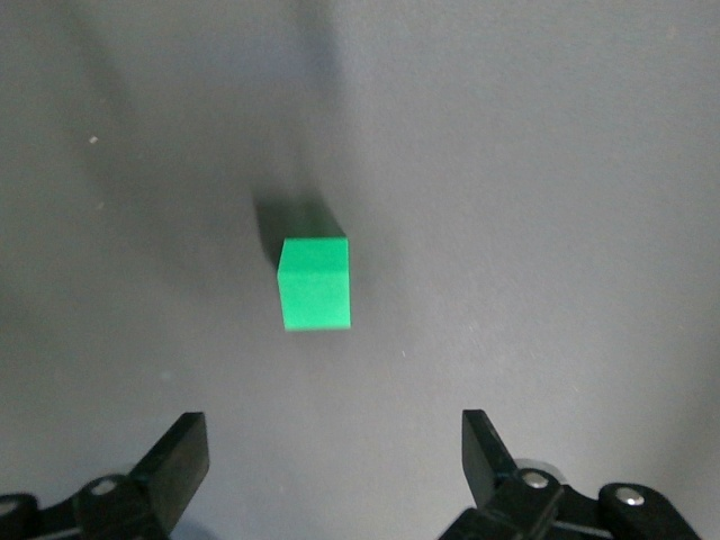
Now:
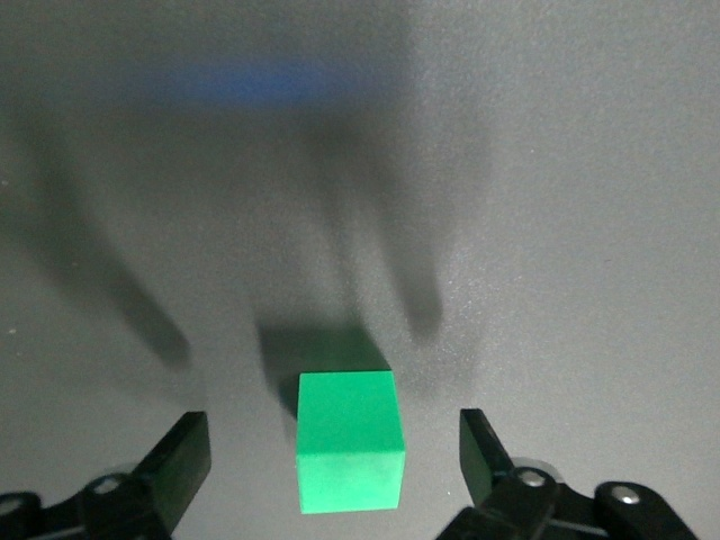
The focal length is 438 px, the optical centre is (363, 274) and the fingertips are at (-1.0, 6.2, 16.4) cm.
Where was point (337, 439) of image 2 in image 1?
[305, 266]
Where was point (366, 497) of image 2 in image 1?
[328, 316]
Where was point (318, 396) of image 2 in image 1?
[295, 249]
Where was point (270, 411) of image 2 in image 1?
[264, 269]
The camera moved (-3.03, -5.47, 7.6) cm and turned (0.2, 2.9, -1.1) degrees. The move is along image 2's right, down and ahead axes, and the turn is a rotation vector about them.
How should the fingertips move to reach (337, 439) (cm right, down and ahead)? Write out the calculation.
Match in image 1: (305, 266)
Lens distortion: small
With the camera's turn undone = (305, 266) rotated by (-0.2, -2.9, 1.1) degrees = (282, 266)
Disparity in y = 266 - 439 = -173 px
Pixels from centre = 266 - 274 = -8 px
Depth = (focal length × move down - pixels from centre × move ahead) / disparity = (438 × (-5.47) - (-8) × 7.6) / (-173) = (-2395.86 - (-60.8)) / (-173) = -2335.06 / (-173) = 13.5 cm
Right of the camera = (x - centre x) × depth / focal length = (337 - 363) × 13.5 / 438 = -0.8 cm
Down from the camera = (y - centre y) × depth / focal length = (439 - 274) × 13.5 / 438 = 5.1 cm
Offset = (right, down, depth) - fingertips = (-0.8, 5.1, 13.5) - (-1.0, 6.2, 16.4) = (0.2, -1.1, -2.9) cm
Between the fingers? maybe
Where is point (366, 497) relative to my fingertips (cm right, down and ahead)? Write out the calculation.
Match in image 1: (328, 316)
Lens distortion: small
With the camera's turn undone = (328, 316) rotated by (-0.2, -2.9, 1.1) degrees = (305, 317)
Disparity in y = 317 - 497 = -180 px
Pixels from centre = 317 - 274 = 43 px
Depth = (focal length × move down - pixels from centre × move ahead) / disparity = (438 × (-5.47) - 43 × 7.6) / (-180) = (-2395.86 - 326.8) / (-180) = -2722.66 / (-180) = 15.1 cm
Right of the camera = (x - centre x) × depth / focal length = (366 - 363) × 15.1 / 438 = 0.1 cm
Down from the camera = (y - centre y) × depth / focal length = (497 - 274) × 15.1 / 438 = 7.7 cm
Offset = (right, down, depth) - fingertips = (0.1, 7.7, 15.1) - (-1.0, 6.2, 16.4) = (1.1, 1.5, -1.3) cm
Between the fingers? maybe
